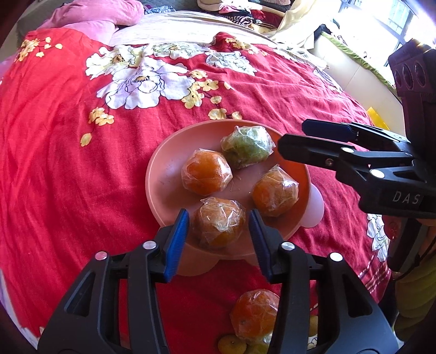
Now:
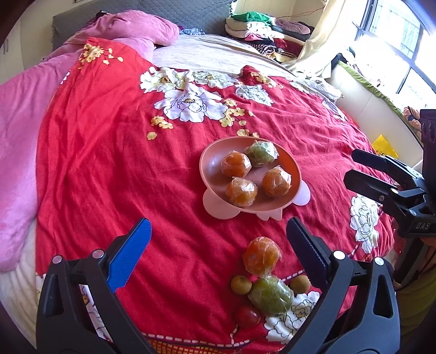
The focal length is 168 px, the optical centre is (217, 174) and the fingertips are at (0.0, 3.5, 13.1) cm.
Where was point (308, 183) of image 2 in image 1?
[318, 185]
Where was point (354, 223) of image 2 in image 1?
[371, 229]
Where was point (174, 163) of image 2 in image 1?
[111, 182]
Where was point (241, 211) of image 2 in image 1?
[220, 259]
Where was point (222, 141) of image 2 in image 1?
[184, 132]
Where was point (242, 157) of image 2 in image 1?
[215, 162]
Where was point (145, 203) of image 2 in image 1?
[83, 251]
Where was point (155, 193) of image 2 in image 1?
[91, 235]
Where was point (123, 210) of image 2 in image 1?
[62, 260]
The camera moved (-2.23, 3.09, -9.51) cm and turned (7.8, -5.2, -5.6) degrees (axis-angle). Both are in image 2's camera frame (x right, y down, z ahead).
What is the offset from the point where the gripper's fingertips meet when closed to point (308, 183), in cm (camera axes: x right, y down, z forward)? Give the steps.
Same point in image 1: (318, 185)
Lens distortion: significant, but it mostly cancels in the depth
Corrected for the turn = (318, 185) rotated by (-7.8, 5.2, 5.6) degrees = (340, 221)
Parallax in y = 221 - 183 = 38 px
Pixels from centre = 221 - 174 = 47 px
Depth = (focal length × move down - pixels from centre × move ahead) / parallax = (168 × 3.09 - 47 × (-9.51)) / 38 = (519.12 - (-446.97)) / 38 = 966.09 / 38 = 25.4 cm
Right of the camera ≈ 15.2 cm
Down from the camera ≈ 1.5 cm
From the fingertips = (right, down, depth) - fingertips = (15.2, 1.5, 25.4) - (0.0, 3.5, 13.1) = (15.2, -2.0, 12.3) cm
Between the fingers? no
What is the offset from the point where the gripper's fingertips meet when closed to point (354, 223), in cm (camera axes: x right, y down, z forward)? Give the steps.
Same point in image 1: (371, 229)
Lens distortion: too large to triangulate
Depth by eye ≈ 21.3 cm
Right of the camera ≈ 23.9 cm
Down from the camera ≈ 8.6 cm
From the fingertips = (right, down, depth) - fingertips = (23.9, 8.6, 21.3) - (0.0, 3.5, 13.1) = (23.9, 5.1, 8.2) cm
Between the fingers? no
